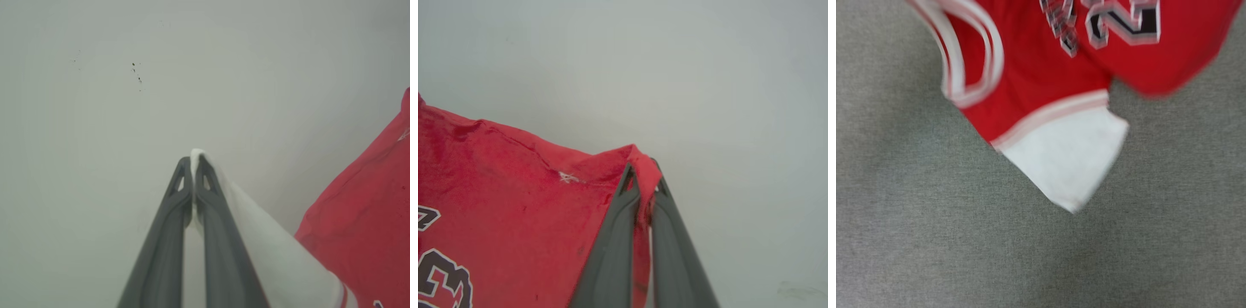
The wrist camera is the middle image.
Query: How far apart are the spot at (723,145) and the spot at (555,75) in real space, point to point? No need to be exact.
Result: approx. 309 mm
Query: Does the spot at (683,129) or the spot at (575,138) sit farther from the camera?
Result: the spot at (575,138)
Query: What's the depth of the spot at (679,55) in this frame? No need to be exact.
Result: approx. 289 mm
Query: Let me know whether the spot at (787,272) is farther from the camera than 200 mm. (Y/N)
Result: Y
Query: What is the distance between the camera and the spot at (723,145)? No need to be exact.
Result: approx. 311 mm
Query: Estimate the camera's range to the spot at (555,75). No need to be exact.
Result: approx. 376 mm
Query: How far is the spot at (575,138) from the spot at (813,241)? No need to be exact.
Result: approx. 459 mm
Query: How far is the spot at (813,241) from me, looking through this camera? No need to be exact.
Result: approx. 313 mm
